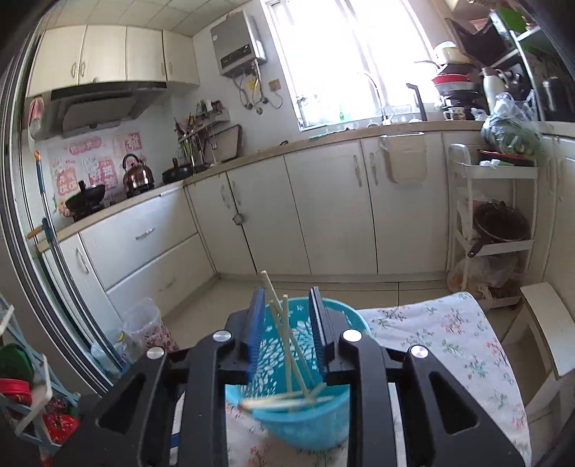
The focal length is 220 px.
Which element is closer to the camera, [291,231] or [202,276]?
[291,231]

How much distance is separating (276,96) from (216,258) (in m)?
1.272

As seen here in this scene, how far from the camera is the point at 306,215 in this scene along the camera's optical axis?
1.127 m

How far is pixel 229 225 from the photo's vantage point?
1347 millimetres

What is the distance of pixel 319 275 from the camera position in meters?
1.256

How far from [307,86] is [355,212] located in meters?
1.056

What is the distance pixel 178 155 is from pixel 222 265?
111.0cm

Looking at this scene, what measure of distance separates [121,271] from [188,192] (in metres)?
0.693

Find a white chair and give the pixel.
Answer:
(550, 323)

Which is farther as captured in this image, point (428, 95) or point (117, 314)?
point (428, 95)

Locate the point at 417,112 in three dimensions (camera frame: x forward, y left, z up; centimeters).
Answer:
(102.8, -80.6, 79.1)

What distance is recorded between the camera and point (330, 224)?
3.593 ft

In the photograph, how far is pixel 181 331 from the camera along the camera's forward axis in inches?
42.58

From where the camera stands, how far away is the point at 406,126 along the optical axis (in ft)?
2.454

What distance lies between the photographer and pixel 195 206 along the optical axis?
1.388 meters

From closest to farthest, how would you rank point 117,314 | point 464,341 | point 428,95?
point 464,341, point 117,314, point 428,95

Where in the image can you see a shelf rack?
(492,248)

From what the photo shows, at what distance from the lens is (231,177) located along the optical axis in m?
1.199

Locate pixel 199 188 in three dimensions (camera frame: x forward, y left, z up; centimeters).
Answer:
(131.4, 56.8, 33.4)

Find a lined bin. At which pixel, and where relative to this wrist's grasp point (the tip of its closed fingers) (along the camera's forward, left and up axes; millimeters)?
[143, 323], offset (671, 661, -342)
